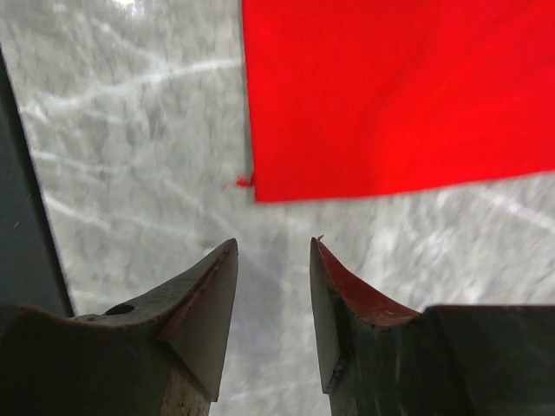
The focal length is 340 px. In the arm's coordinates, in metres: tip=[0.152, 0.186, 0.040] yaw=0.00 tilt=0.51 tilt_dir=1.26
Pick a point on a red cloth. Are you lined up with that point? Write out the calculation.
Red cloth: pixel (378, 97)
Where the gripper would land: (264, 217)
Gap right in the image ~ 0.057 m
Gap up in the image ~ 0.060 m
Image right, in the arm's axes = (cos(yaw), sin(yaw)) = (cos(0.00), sin(0.00)) = (1.000, 0.000)
Image up, in the arm's axes = (-sin(yaw), cos(yaw)) = (0.000, 1.000)
Move = gap right * image right + gap up * image up = 0.057 * (1.000, 0.000) + 0.060 * (0.000, 1.000) = (0.057, 0.060) m
Goal = tip + move = (0.152, 0.186) + (0.057, 0.060) = (0.209, 0.246) m
Distance to move = sqrt(0.057**2 + 0.060**2) = 0.083 m
Lined up (within 0.02 m)? 0.083 >= 0.02, so no
